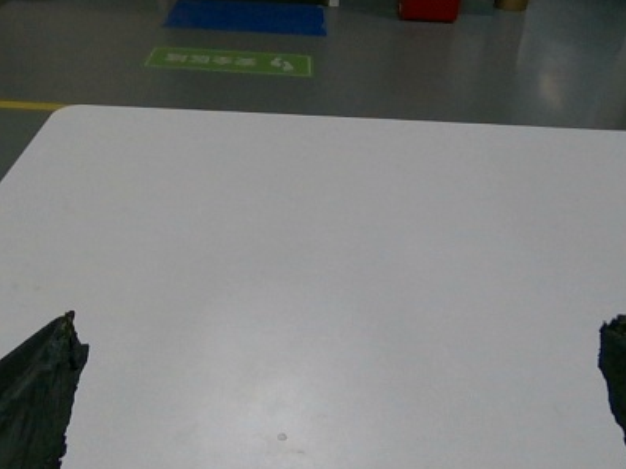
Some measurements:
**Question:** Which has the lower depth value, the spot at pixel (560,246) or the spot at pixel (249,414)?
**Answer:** spot at pixel (249,414)

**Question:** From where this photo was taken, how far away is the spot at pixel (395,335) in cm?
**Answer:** 42.3

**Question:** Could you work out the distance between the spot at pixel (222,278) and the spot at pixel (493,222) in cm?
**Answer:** 24.6

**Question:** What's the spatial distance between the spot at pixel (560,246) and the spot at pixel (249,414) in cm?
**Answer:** 31.5

